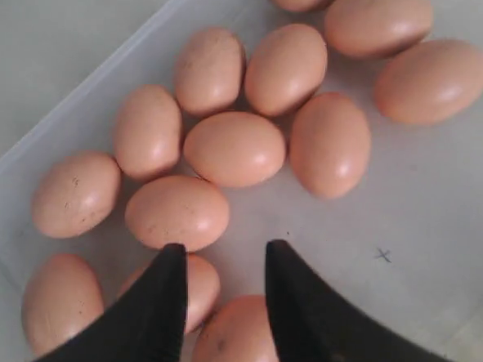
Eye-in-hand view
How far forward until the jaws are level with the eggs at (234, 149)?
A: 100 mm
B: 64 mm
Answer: A
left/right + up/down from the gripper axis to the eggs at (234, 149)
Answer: 7 mm right; 4 mm up
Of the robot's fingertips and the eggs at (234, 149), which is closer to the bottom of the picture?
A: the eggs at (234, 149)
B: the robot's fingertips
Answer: B
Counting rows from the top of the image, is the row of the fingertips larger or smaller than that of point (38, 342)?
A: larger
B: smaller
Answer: B
